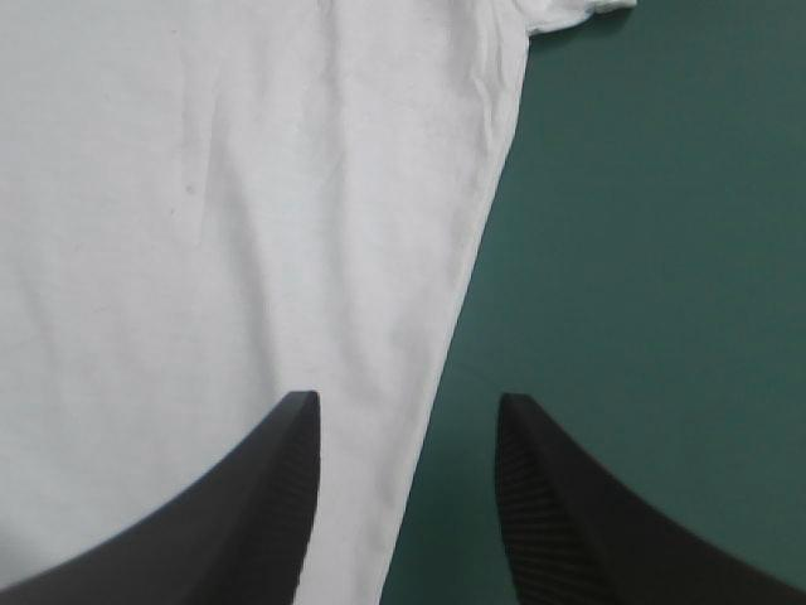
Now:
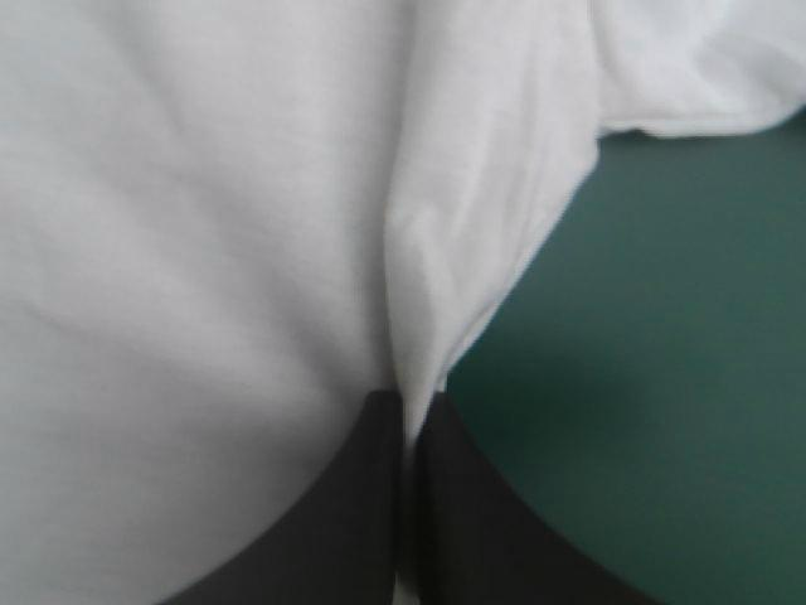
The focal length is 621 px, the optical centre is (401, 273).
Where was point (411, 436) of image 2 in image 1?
on the gripper
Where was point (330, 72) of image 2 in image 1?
[407, 47]
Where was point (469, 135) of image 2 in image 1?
[459, 62]
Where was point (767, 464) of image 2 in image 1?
[593, 164]
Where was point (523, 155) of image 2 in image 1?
[480, 68]
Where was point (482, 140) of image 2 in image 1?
[465, 64]
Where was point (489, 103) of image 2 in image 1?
[466, 53]
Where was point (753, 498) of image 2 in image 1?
[590, 178]
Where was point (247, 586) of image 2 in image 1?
on the gripper
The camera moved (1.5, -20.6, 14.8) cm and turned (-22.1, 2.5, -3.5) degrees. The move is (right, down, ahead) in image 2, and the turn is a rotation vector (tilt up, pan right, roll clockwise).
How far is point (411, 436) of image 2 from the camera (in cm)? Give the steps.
Match in image 1: it moves with the camera, so can't triangulate
Depth ≈ 10.4 cm
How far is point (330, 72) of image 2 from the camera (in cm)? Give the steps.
Match in image 1: (407, 47)
Lens distortion: small
Corrected for the turn = (407, 47) rotated by (22.1, -2.5, 3.5) degrees = (404, -288)
Parallax in y = -288 - 72 = -360 px
Pixels from centre = -288 - 273 = -561 px
Depth = (focal length · move down - pixels from centre · move ahead) / parallax = (621 · (-20.6) - (-561) · 14.8) / (-360) = (-12792.6 - (-8302.8)) / (-360) = -4489.8 / (-360) = 12.5 cm
